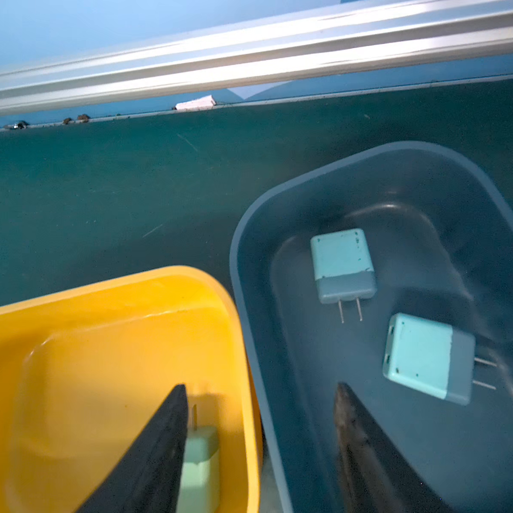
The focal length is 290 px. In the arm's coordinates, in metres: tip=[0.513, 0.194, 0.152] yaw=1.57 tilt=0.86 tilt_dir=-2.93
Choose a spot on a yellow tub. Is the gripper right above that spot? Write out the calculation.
Yellow tub: pixel (59, 371)
Where the gripper would land: (301, 386)
Error right in the image ≈ -0.217 m
Error up in the image ≈ 0.006 m
Image right, in the arm's axes = (cos(yaw), sin(yaw)) = (cos(1.57), sin(1.57)) = (0.001, 1.000)
Image up, in the arm's axes = (-sin(yaw), cos(yaw)) = (-1.000, 0.001)
Move = error right * image right + error up * image up = -0.217 * (0.001, 1.000) + 0.006 * (-1.000, 0.001) = (-0.006, -0.217) m
Target = tip + move = (0.513, 0.194) + (-0.006, -0.217) = (0.507, -0.023) m
Distance to move = sqrt((-0.006)^2 + (-0.217)^2) = 0.217 m
Lined up (within 0.02 m)? 0.217 >= 0.02, so no
